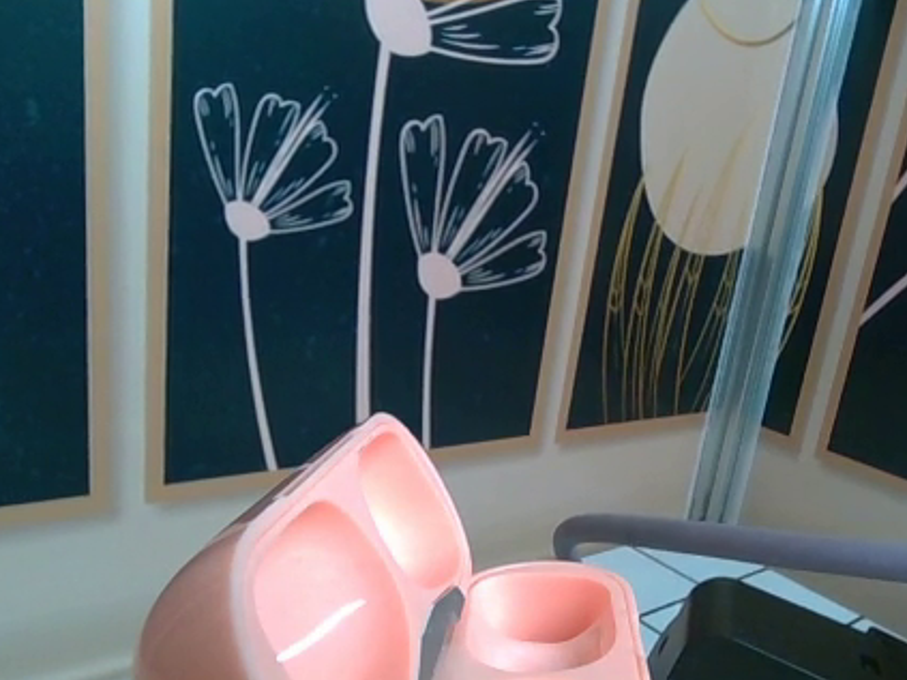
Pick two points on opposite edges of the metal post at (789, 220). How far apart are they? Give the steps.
Actual span ≈ 5.6 cm
Opposite edges: (753, 212), (810, 225)
Span in the image = √((810 - 753)² + (225 - 212)²) = 58 px
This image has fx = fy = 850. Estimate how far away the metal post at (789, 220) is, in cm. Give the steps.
Depth = focal length · actual span / span in the image = 850 · 5.6 / 58 = 82.1 cm
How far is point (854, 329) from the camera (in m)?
0.807
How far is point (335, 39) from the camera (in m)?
0.505
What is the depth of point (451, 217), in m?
0.602
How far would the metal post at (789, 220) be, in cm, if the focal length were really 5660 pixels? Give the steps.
Depth = focal length · actual span / span in the image = 5660 · 5.6 / 58 = 546.5 cm
